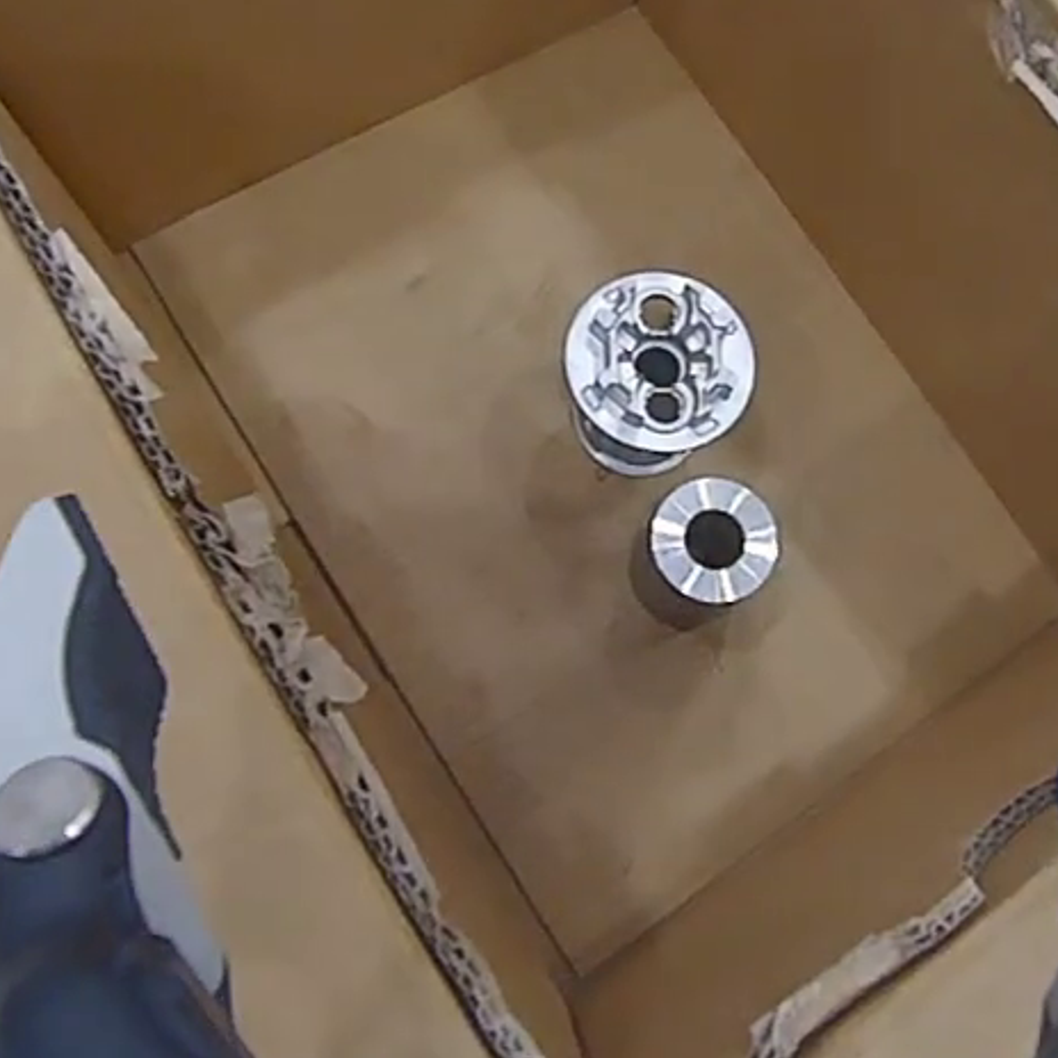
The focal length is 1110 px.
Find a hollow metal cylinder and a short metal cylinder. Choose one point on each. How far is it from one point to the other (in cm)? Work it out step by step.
Hollow metal cylinder: pixel (662, 365), depth ≈ 33.3 cm
Short metal cylinder: pixel (703, 559), depth ≈ 33.3 cm
Offset across the image ≈ 5.9 cm
Depth offset = 33.3 - 33.3 = 0.0 cm
Distance = √(offset across the image² + depth offset²) = √(5.9² + 0.0²) = 5.9 cm
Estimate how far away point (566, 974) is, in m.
0.324
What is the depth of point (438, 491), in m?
0.365
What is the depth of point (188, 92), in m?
0.331
